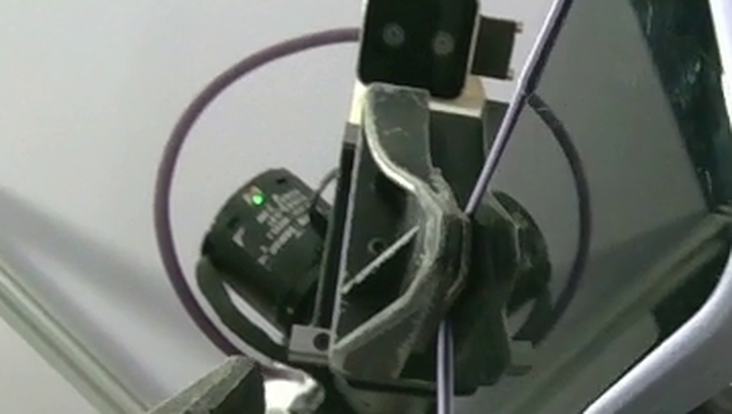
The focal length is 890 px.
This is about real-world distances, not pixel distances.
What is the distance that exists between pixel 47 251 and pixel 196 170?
18.4cm

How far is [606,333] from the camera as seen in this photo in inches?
4.54

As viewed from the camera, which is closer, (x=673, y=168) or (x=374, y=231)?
(x=673, y=168)

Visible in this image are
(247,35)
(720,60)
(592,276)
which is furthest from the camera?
(247,35)

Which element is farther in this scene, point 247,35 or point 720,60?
point 247,35

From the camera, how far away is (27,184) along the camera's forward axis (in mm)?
916

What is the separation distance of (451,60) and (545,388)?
211 mm

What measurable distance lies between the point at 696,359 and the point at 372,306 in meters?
0.174

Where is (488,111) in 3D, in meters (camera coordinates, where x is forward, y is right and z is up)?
(0.300, 0.042, 0.032)

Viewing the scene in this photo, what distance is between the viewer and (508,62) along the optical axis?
33.3cm

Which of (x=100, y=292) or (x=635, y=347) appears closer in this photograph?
(x=635, y=347)

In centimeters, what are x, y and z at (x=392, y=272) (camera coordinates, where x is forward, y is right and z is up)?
(25.0, 0.8, -1.9)

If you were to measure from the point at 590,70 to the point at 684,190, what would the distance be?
1.78 inches

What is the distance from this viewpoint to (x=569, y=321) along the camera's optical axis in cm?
13.1

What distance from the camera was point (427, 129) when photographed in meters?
0.286

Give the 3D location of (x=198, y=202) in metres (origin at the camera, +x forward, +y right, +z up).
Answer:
(0.862, -0.154, 0.002)

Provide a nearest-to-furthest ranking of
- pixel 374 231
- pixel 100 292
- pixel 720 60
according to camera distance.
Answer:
pixel 720 60, pixel 374 231, pixel 100 292

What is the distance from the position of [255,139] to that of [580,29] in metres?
0.711

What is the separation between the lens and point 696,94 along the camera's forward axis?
9.3 cm

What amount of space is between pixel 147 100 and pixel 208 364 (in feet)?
0.845

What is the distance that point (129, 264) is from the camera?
893 millimetres

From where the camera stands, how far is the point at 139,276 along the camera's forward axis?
2.925ft

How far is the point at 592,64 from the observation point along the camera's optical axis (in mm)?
134
